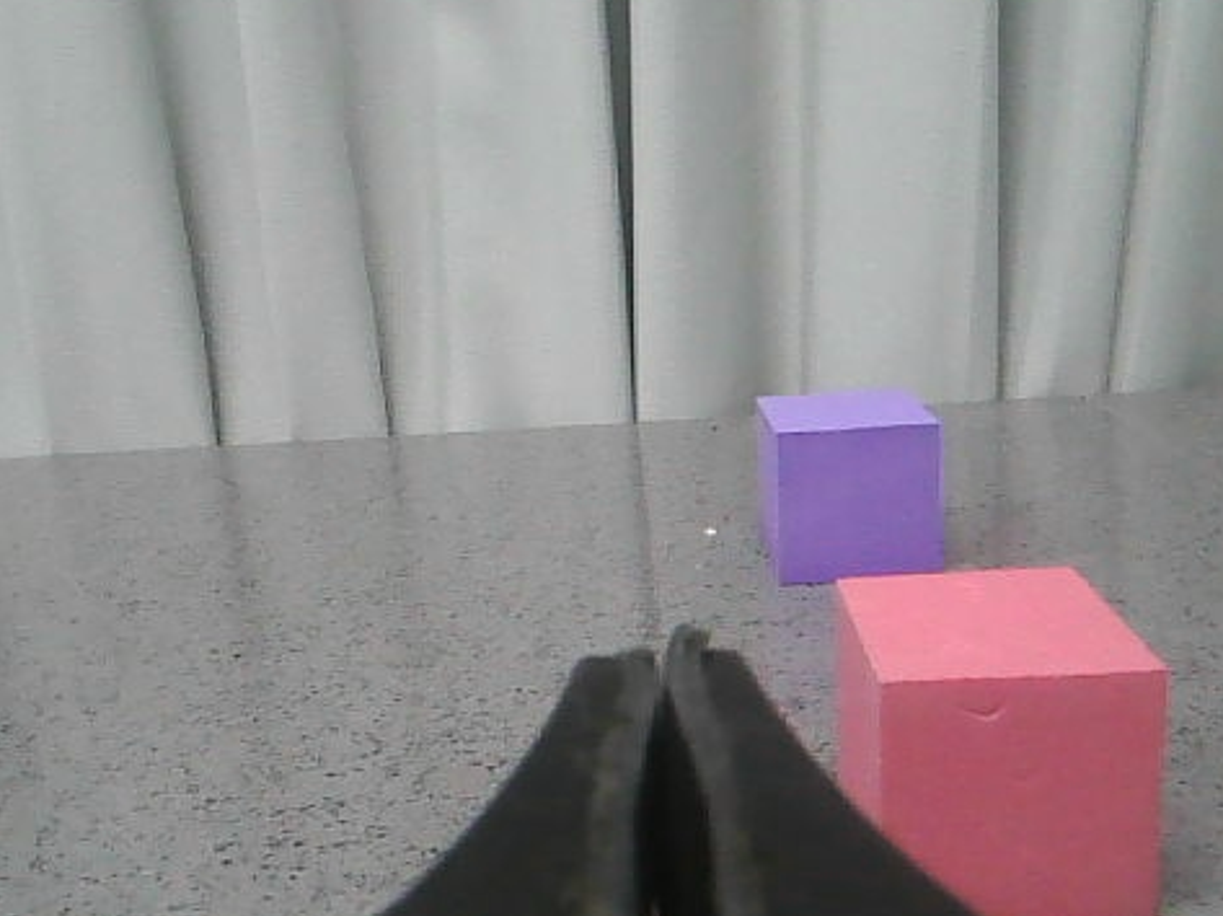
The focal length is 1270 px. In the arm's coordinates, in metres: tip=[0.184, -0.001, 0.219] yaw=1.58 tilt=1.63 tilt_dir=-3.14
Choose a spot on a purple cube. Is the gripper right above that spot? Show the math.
Purple cube: pixel (846, 459)
Going straight down, the gripper lands: below the image
Error right in the image ≈ 0.073 m
Error up in the image ≈ 0.340 m
Image right, in the arm's axes = (cos(yaw), sin(yaw)) = (cos(1.58), sin(1.58)) = (-0.009, 1.000)
Image up, in the arm's axes = (-sin(yaw), cos(yaw)) = (-1.000, -0.009)
Move = error right * image right + error up * image up = 0.073 * (-0.009, 1.000) + 0.340 * (-1.000, -0.009) = (-0.341, 0.070) m
New position = tip + move = (0.184, -0.001) + (-0.341, 0.070) = (-0.157, 0.069) m
Distance to move = sqrt((-0.341)^2 + 0.070^2) = 0.348 m
Lined up (within 0.02 m)? 0.348 >= 0.02, so no
